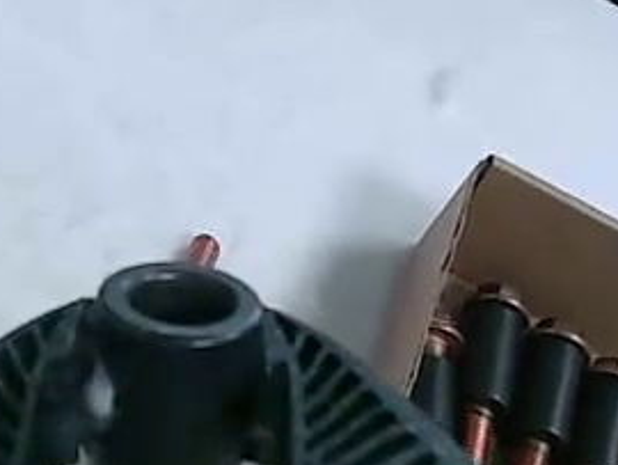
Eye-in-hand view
the spot at [175, 292] observed depth (centimetres):
13
range to the spot at [346, 21] (centimetres):
41
the spot at [568, 53] camera distance (centimetres):
45
